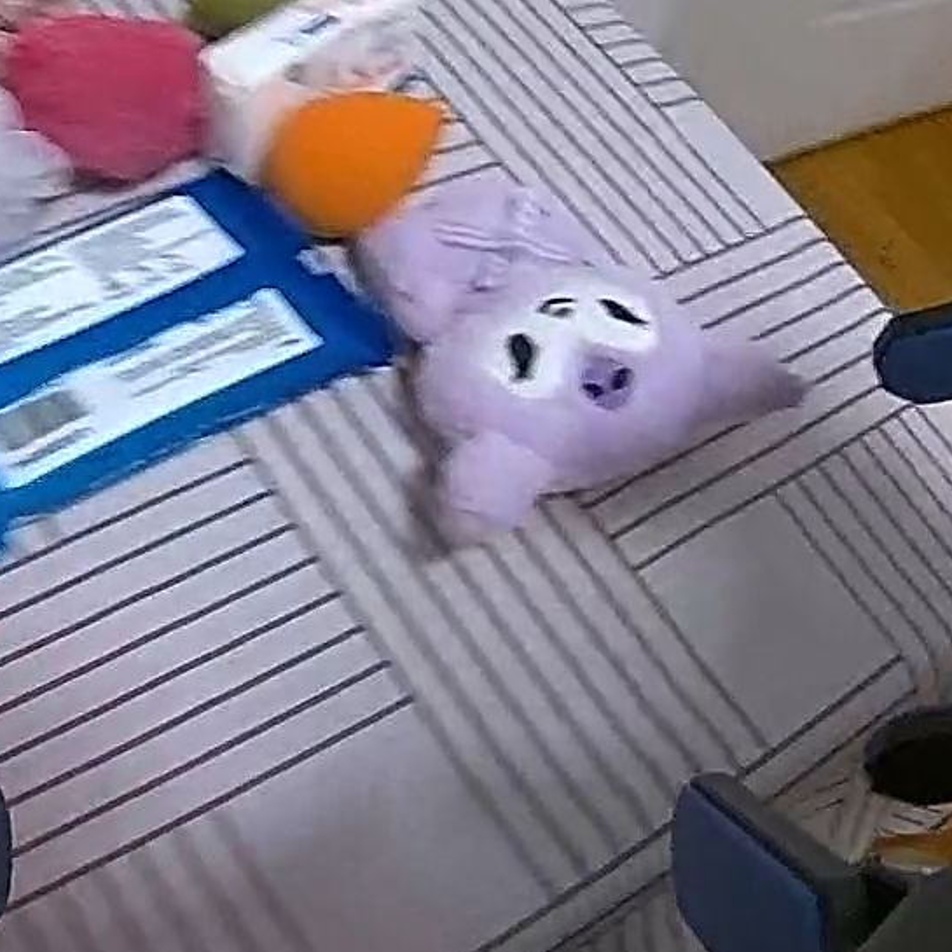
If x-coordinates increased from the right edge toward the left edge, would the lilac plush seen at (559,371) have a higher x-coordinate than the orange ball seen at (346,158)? no
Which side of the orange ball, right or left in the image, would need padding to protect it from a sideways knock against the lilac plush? right
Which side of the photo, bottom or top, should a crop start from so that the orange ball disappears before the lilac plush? top
